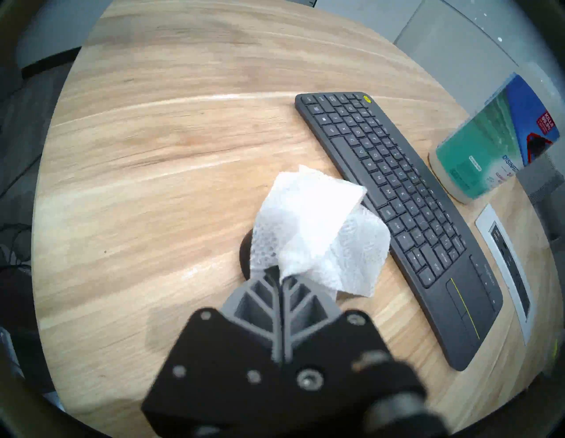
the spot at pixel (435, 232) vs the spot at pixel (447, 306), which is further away spot at pixel (435, 232)
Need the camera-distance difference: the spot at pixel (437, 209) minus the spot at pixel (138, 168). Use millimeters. 70
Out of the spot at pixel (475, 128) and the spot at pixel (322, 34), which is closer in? spot at pixel (475, 128)
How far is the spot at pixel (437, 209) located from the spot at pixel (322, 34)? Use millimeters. 483
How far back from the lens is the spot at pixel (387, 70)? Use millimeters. 482
